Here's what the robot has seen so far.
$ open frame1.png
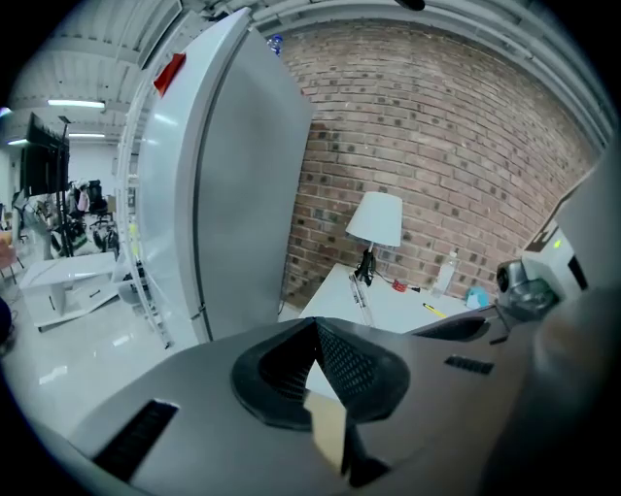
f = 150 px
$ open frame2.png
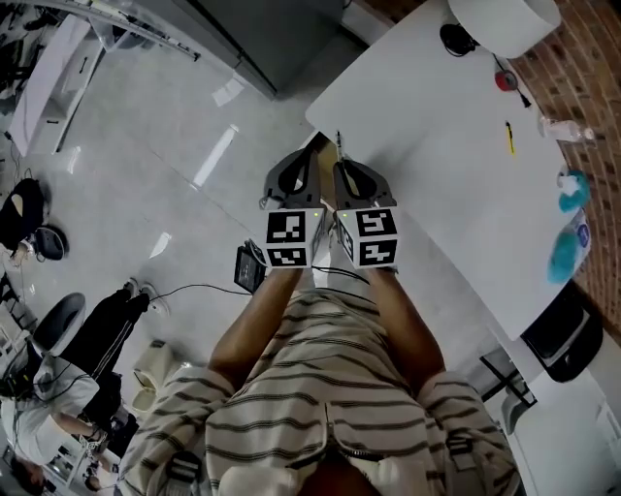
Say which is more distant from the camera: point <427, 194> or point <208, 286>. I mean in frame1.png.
point <427, 194>

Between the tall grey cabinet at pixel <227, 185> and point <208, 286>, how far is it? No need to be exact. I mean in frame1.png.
roughly 29 cm

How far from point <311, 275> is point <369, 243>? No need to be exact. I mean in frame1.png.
roughly 37 cm

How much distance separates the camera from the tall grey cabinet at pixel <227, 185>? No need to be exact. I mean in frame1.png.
roughly 33 cm

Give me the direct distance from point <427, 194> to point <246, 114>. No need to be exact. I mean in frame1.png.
roughly 75 cm

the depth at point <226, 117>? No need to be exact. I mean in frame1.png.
roughly 25 cm

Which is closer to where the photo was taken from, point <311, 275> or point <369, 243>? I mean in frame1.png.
point <369, 243>

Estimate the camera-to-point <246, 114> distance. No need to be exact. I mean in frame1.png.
roughly 29 cm

